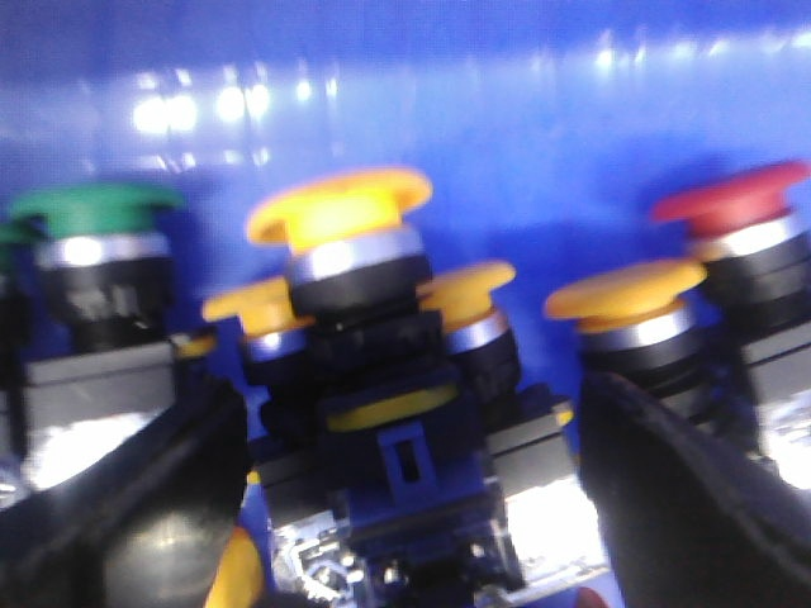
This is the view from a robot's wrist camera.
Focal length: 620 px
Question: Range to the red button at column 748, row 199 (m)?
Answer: It's about 0.147 meters away.

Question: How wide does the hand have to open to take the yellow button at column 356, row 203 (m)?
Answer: roughly 0.012 meters

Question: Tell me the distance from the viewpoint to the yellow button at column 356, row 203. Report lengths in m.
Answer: It's about 0.117 meters away.

